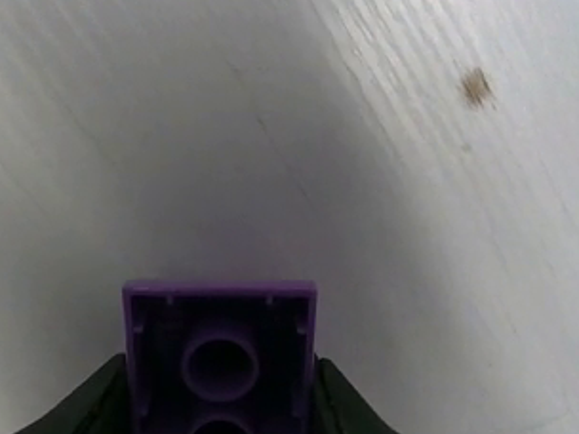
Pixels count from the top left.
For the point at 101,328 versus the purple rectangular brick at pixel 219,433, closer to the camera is the purple rectangular brick at pixel 219,433.
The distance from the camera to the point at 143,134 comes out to 14.5 cm.
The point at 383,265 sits 15.4 cm from the camera.
